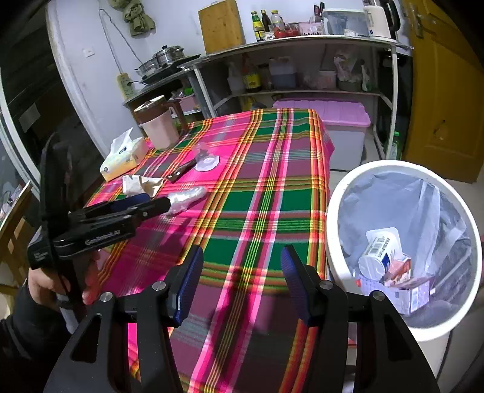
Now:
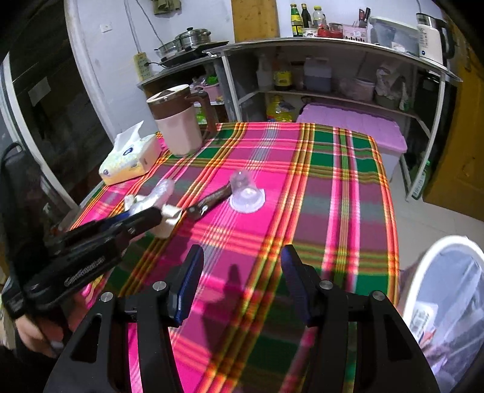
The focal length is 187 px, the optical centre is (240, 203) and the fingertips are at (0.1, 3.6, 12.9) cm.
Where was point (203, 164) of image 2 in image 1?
[179, 151]
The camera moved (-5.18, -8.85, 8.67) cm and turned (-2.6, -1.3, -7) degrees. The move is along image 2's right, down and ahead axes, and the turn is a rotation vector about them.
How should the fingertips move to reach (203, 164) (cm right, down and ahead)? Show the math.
In image 1: (179, 151)
Lens distortion: too large to triangulate
Estimated depth: about 32.3 cm
Right of the camera: about -6.7 cm
Down from the camera: about -6.9 cm
From the fingertips = (right, down, depth) - fingertips = (-6.7, -6.9, 32.3) - (0.1, 3.6, 12.9) = (-6.8, -10.5, 19.4) cm
Would closing now pinch that exact spot? no
